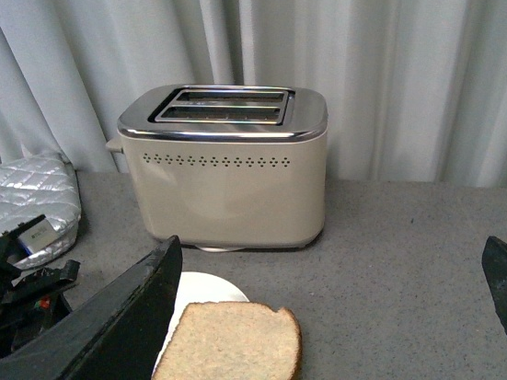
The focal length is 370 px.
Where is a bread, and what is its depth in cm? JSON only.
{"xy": [230, 343], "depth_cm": 35.1}
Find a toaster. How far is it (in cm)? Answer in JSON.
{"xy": [224, 163], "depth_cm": 41.2}
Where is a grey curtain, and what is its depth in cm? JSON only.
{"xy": [414, 49], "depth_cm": 54.8}
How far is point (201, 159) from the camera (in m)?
0.412
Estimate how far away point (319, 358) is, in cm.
36.5
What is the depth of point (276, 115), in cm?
43.8
